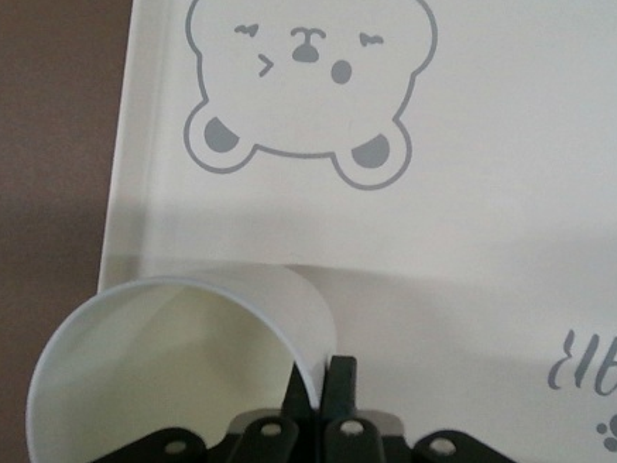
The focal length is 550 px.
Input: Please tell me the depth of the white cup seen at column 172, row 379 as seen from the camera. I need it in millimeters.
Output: 206 millimeters, roughly.
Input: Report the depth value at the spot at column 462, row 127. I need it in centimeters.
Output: I'd estimate 20.9 centimeters.
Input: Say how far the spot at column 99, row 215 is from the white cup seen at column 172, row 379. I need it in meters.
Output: Somewhere around 0.081 meters.
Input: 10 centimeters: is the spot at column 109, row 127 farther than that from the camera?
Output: yes
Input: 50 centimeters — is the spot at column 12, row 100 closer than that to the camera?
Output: yes
